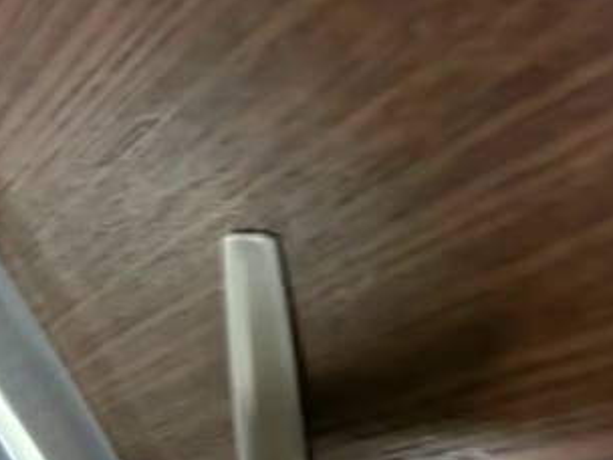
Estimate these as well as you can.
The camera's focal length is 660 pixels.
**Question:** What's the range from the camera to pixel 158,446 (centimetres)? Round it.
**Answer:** 11 centimetres

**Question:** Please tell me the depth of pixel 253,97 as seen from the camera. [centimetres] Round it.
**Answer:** 8 centimetres

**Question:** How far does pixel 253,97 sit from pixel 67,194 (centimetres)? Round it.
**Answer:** 4 centimetres

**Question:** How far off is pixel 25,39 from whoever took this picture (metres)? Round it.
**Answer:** 0.09 metres

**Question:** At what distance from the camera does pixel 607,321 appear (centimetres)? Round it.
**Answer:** 8 centimetres

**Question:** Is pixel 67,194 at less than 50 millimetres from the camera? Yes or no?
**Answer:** no

